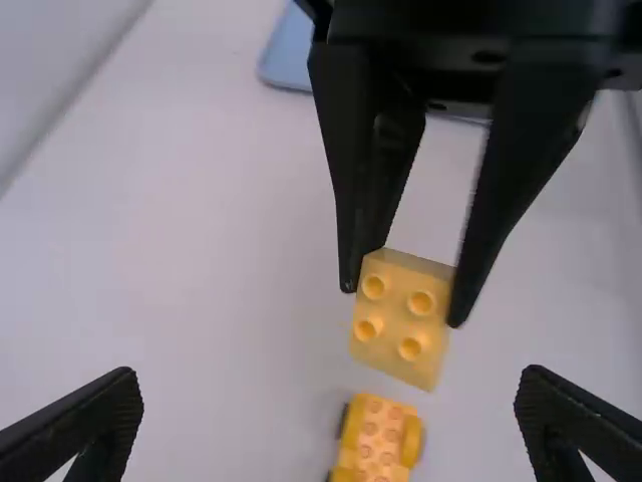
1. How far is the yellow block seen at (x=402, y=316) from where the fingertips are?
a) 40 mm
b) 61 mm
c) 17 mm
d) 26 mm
a
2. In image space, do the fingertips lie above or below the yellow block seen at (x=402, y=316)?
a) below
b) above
a
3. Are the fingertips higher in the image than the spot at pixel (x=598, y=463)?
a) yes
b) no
a
